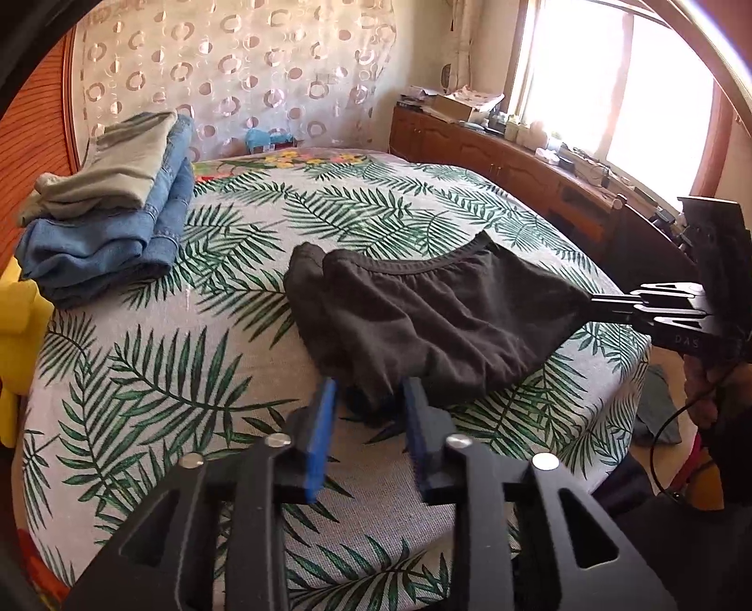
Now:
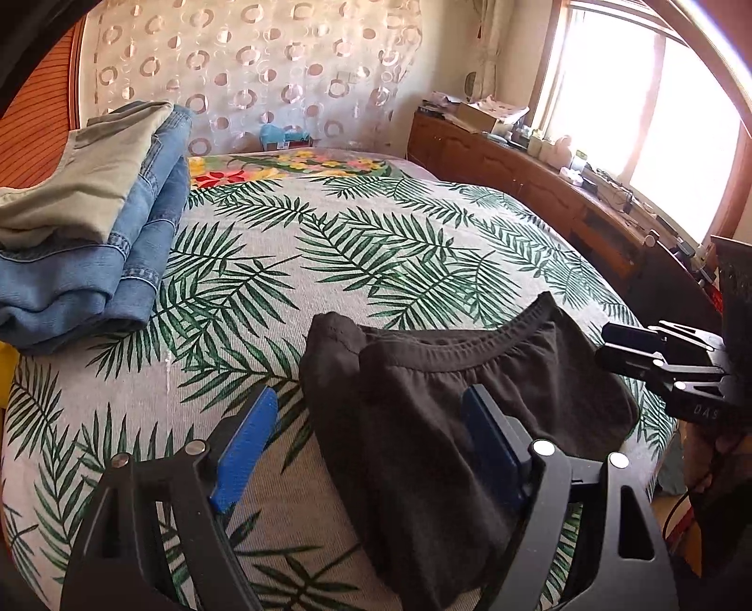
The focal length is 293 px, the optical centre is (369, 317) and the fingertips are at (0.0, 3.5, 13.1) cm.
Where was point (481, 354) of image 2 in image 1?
[420, 267]
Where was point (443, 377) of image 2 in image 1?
[384, 275]
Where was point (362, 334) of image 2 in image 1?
[326, 253]
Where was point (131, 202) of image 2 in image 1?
[156, 184]
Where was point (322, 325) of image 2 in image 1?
[297, 251]
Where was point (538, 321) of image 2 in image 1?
[474, 249]
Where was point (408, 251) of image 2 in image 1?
[371, 212]
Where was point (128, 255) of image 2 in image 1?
[156, 221]
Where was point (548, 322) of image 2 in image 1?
[483, 250]
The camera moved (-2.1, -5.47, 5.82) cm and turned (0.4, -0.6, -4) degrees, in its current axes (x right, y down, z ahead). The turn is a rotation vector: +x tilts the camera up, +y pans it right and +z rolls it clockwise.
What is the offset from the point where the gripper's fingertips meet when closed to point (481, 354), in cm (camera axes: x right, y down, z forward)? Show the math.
Match in image 1: (420, 267)
Lens distortion: small
Corrected for the turn = (420, 267) rotated by (-0.4, 0.6, 4) degrees = (426, 273)
Disparity in y = 273 - 354 = -81 px
Pixels from centre = 273 - 317 = -44 px
Depth = (focal length · move down - pixels from centre · move ahead) / disparity = (293 · (-5.47) - (-44) · 5.82) / (-81) = (-1602.71 - (-256.08)) / (-81) = -1346.63 / (-81) = 16.6 cm
Right of the camera ≈ 6.7 cm
Down from the camera ≈ 2.2 cm
Offset = (right, down, depth) - fingertips = (6.7, 2.2, 16.6) - (0.0, 3.5, 13.1) = (6.7, -1.3, 3.5) cm
Between the fingers? no
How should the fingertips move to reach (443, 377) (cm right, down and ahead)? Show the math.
Match in image 1: (384, 275)
Lens distortion: small
Corrected for the turn = (384, 275) rotated by (-0.4, 0.6, 4) degrees = (390, 278)
Disparity in y = 278 - 377 = -99 px
Pixels from centre = 278 - 317 = -39 px
Depth = (focal length · move down - pixels from centre · move ahead) / disparity = (293 · (-5.47) - (-39) · 5.82) / (-99) = (-1602.71 - (-226.98)) / (-99) = -1375.73 / (-99) = 13.9 cm
Right of the camera = (x - centre x) · depth / focal length = (443 - 369) · 13.9 / 293 = 3.5 cm
Down from the camera = (y - centre y) · depth / focal length = (377 - 317) · 13.9 / 293 = 2.8 cm
Offset = (right, down, depth) - fingertips = (3.5, 2.8, 13.9) - (0.0, 3.5, 13.1) = (3.5, -0.7, 0.8) cm
Between the fingers? maybe
